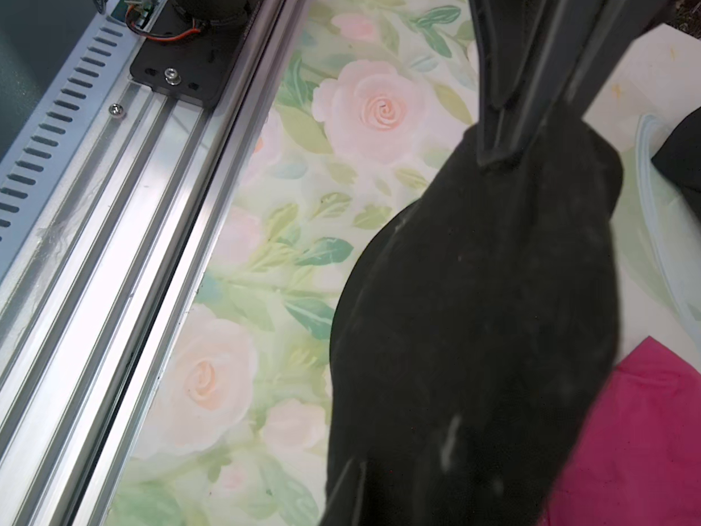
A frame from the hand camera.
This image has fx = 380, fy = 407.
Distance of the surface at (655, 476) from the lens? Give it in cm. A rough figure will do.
approx. 24 centimeters
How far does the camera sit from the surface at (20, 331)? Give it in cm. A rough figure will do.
approx. 29 centimeters
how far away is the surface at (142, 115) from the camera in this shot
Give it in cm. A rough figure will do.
approx. 34 centimeters
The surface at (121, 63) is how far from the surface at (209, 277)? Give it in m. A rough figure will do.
approx. 0.19 meters
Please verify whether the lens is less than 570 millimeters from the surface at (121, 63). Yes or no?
yes
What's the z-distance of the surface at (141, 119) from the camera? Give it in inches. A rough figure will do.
approx. 13 inches
